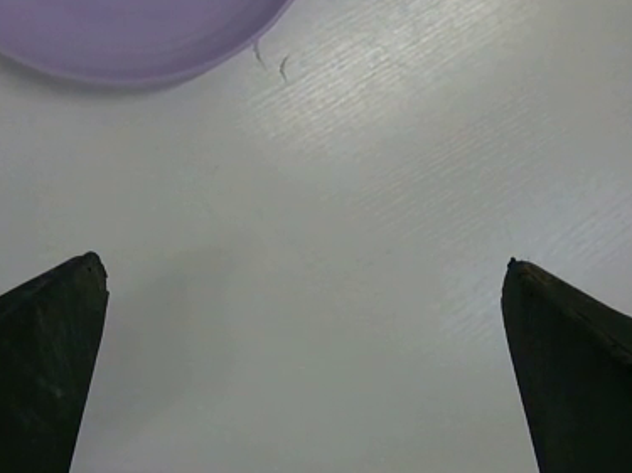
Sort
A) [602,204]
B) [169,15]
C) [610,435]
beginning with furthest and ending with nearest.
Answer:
[602,204] → [169,15] → [610,435]

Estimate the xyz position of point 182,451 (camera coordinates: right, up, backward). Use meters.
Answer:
(-0.069, -0.111, -0.352)

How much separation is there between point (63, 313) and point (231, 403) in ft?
0.786

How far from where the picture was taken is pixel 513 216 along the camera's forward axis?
0.375m

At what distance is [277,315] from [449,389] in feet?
0.360

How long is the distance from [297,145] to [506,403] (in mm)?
194

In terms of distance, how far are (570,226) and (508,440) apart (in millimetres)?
131

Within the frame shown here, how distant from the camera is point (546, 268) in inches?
15.11

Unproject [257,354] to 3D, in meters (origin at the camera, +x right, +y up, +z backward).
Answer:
(-0.031, -0.062, -0.354)

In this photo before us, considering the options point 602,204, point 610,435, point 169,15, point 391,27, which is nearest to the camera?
point 610,435

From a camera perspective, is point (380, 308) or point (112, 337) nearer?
point (112, 337)

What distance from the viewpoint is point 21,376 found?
0.110 meters

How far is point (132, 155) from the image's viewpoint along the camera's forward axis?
328 millimetres

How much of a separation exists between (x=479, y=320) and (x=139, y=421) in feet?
0.630

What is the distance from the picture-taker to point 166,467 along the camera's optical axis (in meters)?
0.351

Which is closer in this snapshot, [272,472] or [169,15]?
[169,15]

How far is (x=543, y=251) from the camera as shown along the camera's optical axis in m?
0.382

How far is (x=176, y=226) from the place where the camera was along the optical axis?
0.337 m

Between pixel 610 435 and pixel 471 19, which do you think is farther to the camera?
pixel 471 19

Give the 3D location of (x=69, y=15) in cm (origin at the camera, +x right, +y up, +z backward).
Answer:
(-11.6, 10.4, -30.8)

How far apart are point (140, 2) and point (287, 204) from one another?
0.123 m

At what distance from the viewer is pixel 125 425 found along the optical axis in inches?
13.55

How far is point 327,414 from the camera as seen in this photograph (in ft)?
1.201
